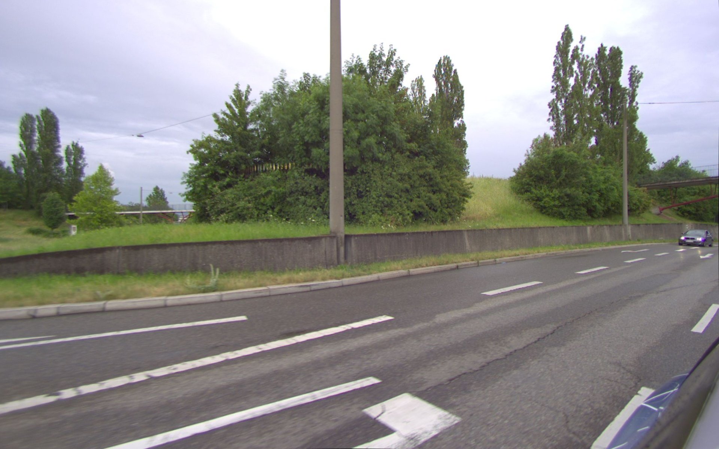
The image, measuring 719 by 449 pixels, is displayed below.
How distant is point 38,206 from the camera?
77822mm

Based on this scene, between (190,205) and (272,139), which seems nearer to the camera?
(272,139)

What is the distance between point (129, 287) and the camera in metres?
7.60

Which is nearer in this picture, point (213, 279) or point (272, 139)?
point (213, 279)

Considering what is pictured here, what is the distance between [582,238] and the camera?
24.6 meters

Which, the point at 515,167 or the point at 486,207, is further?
the point at 515,167

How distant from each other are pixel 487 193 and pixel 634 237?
14.7 m

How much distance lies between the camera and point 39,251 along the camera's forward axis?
944cm

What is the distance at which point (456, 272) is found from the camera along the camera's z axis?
1173cm

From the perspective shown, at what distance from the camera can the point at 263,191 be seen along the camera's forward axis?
15.8 m

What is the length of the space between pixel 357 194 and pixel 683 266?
12854mm

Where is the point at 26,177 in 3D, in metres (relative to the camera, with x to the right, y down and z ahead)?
(-69.72, -8.72, 78.91)

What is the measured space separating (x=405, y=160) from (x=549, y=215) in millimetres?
14274

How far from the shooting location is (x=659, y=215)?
4101 cm

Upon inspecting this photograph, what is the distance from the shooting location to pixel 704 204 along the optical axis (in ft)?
158

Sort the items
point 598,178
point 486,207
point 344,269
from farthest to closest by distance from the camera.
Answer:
point 598,178 > point 486,207 > point 344,269

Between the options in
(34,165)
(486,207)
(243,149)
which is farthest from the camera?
(34,165)

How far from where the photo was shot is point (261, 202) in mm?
16473

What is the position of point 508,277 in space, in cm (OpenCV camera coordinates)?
(438, 158, 1058)

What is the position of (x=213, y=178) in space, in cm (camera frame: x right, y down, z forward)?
(-716, -204, 1887)

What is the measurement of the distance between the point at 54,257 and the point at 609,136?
174ft

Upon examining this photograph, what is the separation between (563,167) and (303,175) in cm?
1999

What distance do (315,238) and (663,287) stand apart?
8.99 m
